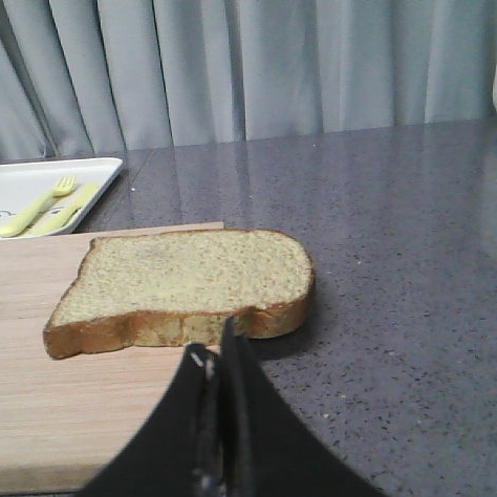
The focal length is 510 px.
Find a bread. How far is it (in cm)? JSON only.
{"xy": [166, 288], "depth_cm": 28.6}
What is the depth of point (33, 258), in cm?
38.5
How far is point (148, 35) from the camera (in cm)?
70.8
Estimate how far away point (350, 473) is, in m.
0.07
